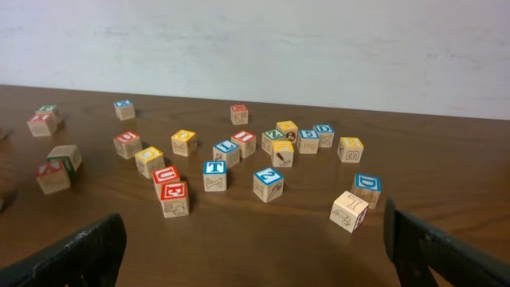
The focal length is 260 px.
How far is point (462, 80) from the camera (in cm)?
54.7
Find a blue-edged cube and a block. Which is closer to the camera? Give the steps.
Blue-edged cube: pixel (215, 167), depth ≈ 34.8 cm
Block: pixel (349, 206), depth ≈ 29.8 cm
Comparison: 29.8 < 34.8
Answer: block
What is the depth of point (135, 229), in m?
0.297
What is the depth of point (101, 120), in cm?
52.1
